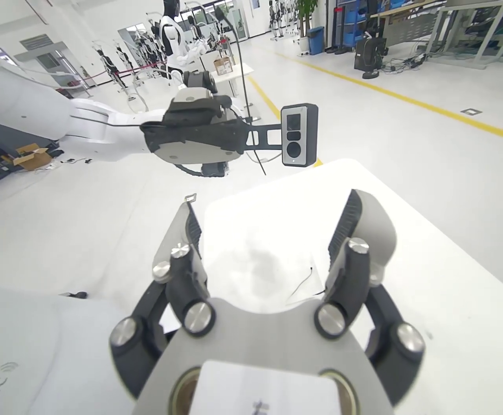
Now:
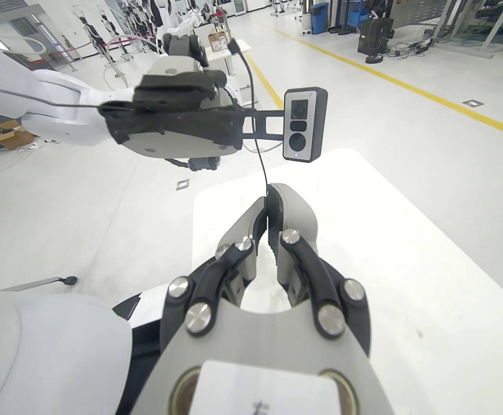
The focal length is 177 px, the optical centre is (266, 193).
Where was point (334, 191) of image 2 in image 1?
[337, 200]
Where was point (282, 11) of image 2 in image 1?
[281, 35]
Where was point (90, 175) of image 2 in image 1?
[102, 192]
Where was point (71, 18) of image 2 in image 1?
[89, 51]
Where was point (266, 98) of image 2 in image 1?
[268, 114]
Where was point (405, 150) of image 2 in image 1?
[407, 159]
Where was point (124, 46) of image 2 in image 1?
[136, 73]
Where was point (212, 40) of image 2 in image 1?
[217, 65]
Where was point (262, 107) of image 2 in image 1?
[264, 122]
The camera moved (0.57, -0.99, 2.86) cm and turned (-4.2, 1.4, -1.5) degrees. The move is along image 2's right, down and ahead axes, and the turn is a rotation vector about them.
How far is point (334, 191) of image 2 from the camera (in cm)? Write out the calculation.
In image 1: (337, 200)
Lens distortion: small
With the camera's turn undone = (337, 200) rotated by (4.2, -1.4, 1.5) degrees = (332, 189)
Disparity in x = 332 - 334 = -2 px, too small to triangulate
Estimated depth: about 53.8 cm
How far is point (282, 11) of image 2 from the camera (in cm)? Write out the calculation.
In image 1: (281, 35)
Lens distortion: small
With the camera's turn undone = (281, 35) rotated by (4.2, -1.4, 1.5) degrees = (282, 11)
Disparity in x = 282 - 282 = 0 px, too small to triangulate
Estimated depth: about 547.1 cm
